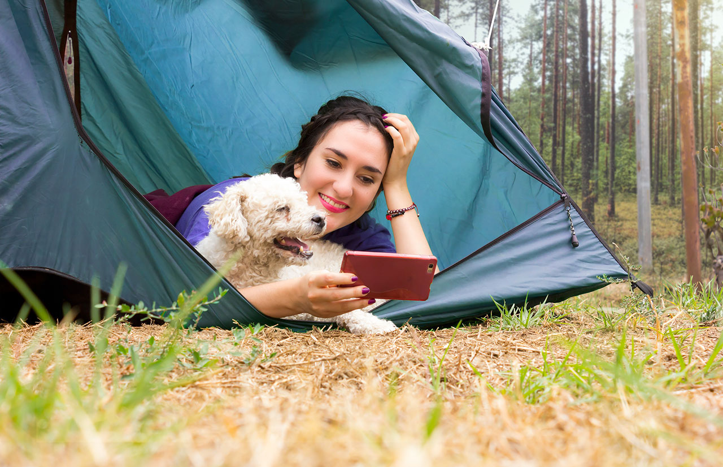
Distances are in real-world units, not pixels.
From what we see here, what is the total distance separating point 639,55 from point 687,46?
363 millimetres

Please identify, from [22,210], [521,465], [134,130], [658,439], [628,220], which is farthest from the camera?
[628,220]

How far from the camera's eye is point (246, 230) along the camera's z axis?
2.05 metres

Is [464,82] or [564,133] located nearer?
[464,82]

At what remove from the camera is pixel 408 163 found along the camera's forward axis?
2.64m

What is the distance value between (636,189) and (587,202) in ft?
1.44

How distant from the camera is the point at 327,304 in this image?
186 cm

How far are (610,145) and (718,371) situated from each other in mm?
3909

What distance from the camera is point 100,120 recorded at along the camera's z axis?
325 cm

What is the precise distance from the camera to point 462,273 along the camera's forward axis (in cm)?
231

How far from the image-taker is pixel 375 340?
182cm

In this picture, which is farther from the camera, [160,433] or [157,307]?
[157,307]

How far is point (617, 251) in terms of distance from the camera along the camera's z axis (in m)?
4.31

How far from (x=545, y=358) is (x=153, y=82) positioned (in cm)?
313

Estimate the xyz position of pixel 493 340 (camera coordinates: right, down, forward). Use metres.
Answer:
(0.49, 0.40, 1.83)

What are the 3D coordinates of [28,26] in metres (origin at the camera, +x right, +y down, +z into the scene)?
(-1.23, -0.76, 1.81)

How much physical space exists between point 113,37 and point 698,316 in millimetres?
3745

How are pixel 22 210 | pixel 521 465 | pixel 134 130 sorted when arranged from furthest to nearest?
pixel 134 130 → pixel 22 210 → pixel 521 465

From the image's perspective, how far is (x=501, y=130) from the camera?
7.63 ft

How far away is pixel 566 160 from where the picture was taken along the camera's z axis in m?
4.77

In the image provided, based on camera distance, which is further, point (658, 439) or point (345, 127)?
point (345, 127)

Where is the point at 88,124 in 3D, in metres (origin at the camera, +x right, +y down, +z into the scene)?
(-1.79, -0.71, 3.22)

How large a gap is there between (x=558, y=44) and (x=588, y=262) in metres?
3.01
